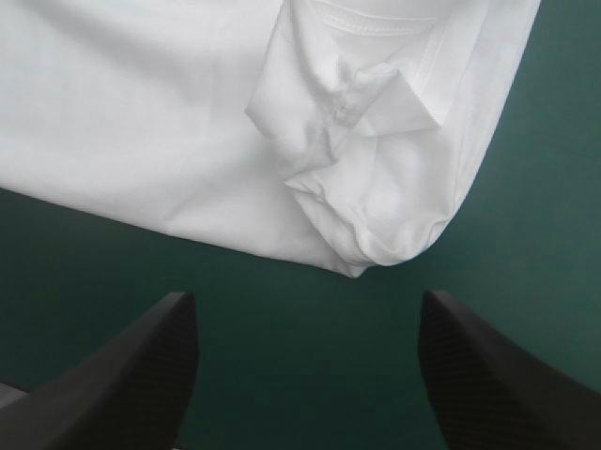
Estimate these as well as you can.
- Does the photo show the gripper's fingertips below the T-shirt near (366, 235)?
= yes
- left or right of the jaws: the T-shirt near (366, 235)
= right
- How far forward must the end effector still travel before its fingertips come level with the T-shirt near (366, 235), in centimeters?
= 9.5
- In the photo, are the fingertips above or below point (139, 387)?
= above
